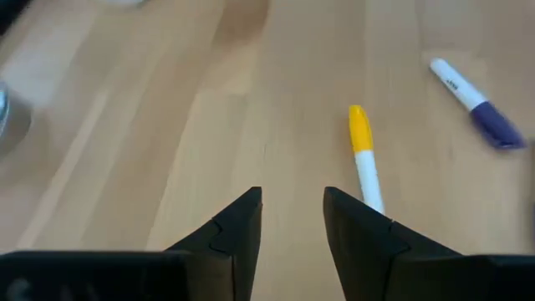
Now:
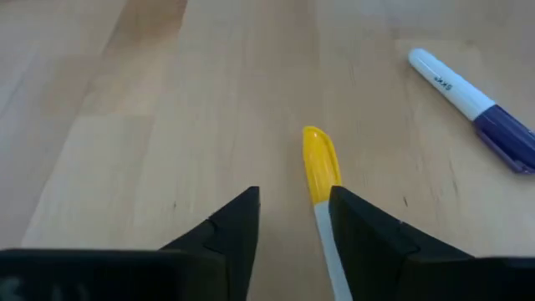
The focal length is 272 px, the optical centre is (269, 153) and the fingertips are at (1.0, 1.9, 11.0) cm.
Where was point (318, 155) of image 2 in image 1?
[359, 126]
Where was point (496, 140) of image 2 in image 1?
[485, 126]
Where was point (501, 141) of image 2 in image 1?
[487, 126]
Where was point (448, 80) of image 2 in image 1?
[456, 82]
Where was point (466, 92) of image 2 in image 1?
[467, 91]
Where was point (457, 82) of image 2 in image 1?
[462, 83]
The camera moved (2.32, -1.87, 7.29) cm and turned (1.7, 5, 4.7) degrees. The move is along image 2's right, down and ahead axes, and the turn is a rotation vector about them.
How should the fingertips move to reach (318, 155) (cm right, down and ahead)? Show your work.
In image 1: (359, 126)
Lens distortion: small
Without the rotation = (359, 126) rotated by (-1.7, -5, -4.7) degrees = (331, 129)
Shift in y = 129 − 155 = -26 px
Pixels from centre = 129 − 153 = -24 px
Depth = (focal length × move down − pixels from centre × move ahead) ÷ shift = (272 × (-1.87) − (-24) × 7.29) ÷ (-26) = (-508.64 − (-174.96)) ÷ (-26) = -333.68 ÷ (-26) = 12.8 cm
Right of the camera = (x − centre x) × depth ÷ focal length = (318 − 269) × 12.8 ÷ 272 = 2.3 cm
Down from the camera = (y − centre y) × depth ÷ focal length = (155 − 153) × 12.8 ÷ 272 = 0.1 cm
From the fingertips = (right, down, depth) − fingertips = (2.3, 0.1, 12.8) − (1.0, 1.9, 11.0) = (1.3, -1.8, 1.8) cm
Would closing now pinch that exact spot? no
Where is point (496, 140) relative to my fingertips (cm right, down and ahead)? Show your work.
In image 1: (485, 126)
Lens distortion: small
Without the rotation = (485, 126) rotated by (-1.7, -5, -4.7) degrees = (446, 120)
Shift in x = 446 − 496 = -50 px
Pixels from centre = 446 − 269 = 177 px
Depth = (focal length × move right − pixels from centre × move ahead) ÷ shift = (272 × 2.32 − 177 × 7.29) ÷ (-50) = (631.04 − 1290.33) ÷ (-50) = -659.29 ÷ (-50) = 13.2 cm
Right of the camera ≈ 11.2 cm
Down from the camera ≈ -0.6 cm
From the fingertips = (right, down, depth) − fingertips = (11.2, -0.6, 13.2) − (1.0, 1.9, 11.0) = (10.2, -2.5, 2.2) cm
Would closing now pinch that exact spot? no
